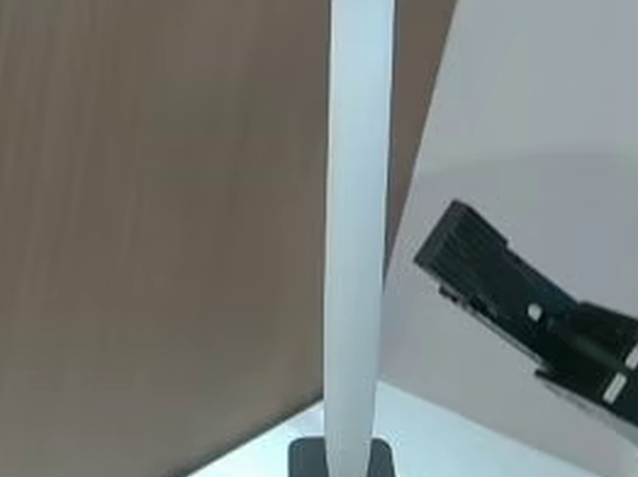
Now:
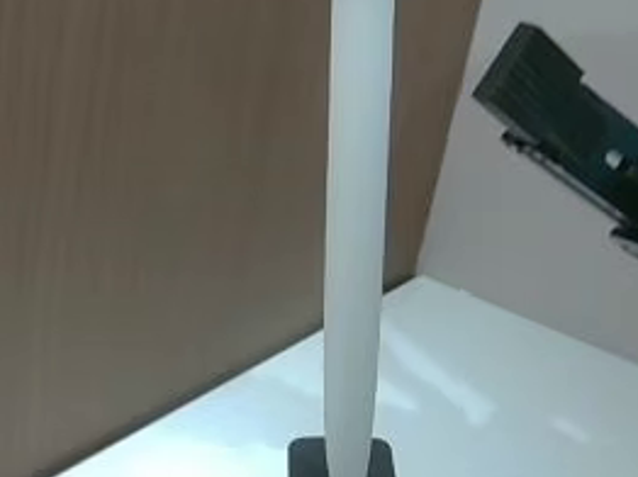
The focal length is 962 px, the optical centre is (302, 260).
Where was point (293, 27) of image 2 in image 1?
[249, 148]
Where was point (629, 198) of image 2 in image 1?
[548, 346]
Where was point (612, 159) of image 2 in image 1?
[533, 312]
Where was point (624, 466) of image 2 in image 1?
out of view
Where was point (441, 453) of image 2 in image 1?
out of view
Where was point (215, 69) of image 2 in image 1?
[176, 188]
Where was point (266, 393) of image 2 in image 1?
out of view
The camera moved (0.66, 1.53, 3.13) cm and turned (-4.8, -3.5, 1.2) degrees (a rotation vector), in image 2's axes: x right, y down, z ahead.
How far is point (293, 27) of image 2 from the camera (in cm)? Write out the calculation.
In image 1: (249, 148)
Lens distortion: small
Without the rotation = (249, 148) rotated by (4.8, 3.5, -1.2) degrees = (304, 66)
Disparity in y = 66 - 27 = 39 px
Pixels from centre = 66 - 260 = -194 px
Depth = (focal length · move down - pixels from centre · move ahead) / disparity = (962 · 1.53 - (-194) · 3.13) / 39 = (1471.86 - (-607.22)) / 39 = 2079.08 / 39 = 53.3 cm
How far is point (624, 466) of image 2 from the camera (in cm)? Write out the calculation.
In image 1: out of view, so can't triangulate
Depth ≈ 65.0 cm
